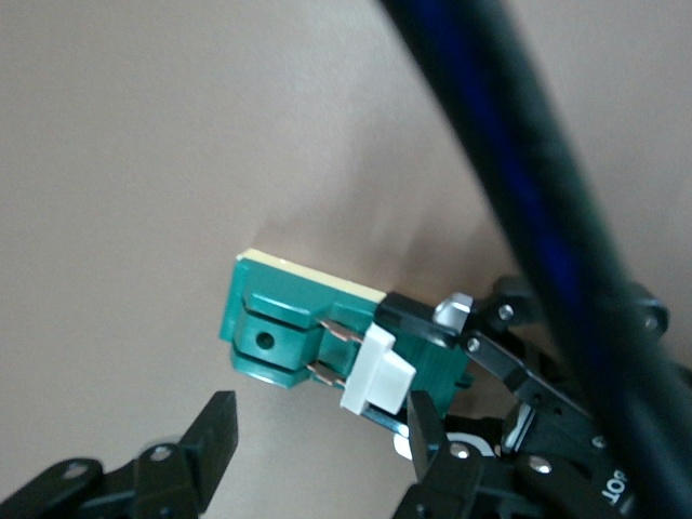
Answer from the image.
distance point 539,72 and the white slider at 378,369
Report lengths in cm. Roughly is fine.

14 centimetres.

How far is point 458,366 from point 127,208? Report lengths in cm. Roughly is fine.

19 centimetres.

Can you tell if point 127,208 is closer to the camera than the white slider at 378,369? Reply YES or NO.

NO.

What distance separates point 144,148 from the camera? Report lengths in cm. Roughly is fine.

21 centimetres.

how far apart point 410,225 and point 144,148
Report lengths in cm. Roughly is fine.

14 centimetres.

